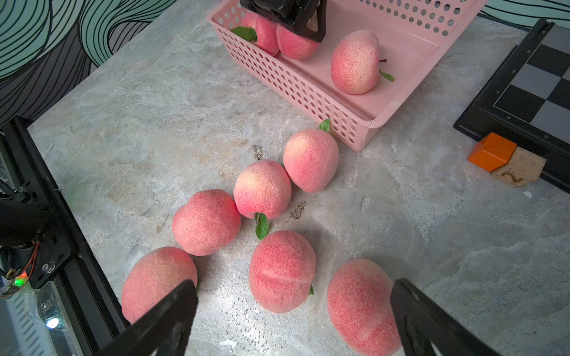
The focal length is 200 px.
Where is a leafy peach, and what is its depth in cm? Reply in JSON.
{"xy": [296, 41], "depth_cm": 31.1}
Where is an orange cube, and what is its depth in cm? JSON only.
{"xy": [493, 151], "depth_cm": 24.3}
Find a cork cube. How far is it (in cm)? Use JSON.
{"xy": [518, 168], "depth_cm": 23.2}
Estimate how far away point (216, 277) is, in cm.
27.3
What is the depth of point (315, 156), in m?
0.24
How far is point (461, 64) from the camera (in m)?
0.32
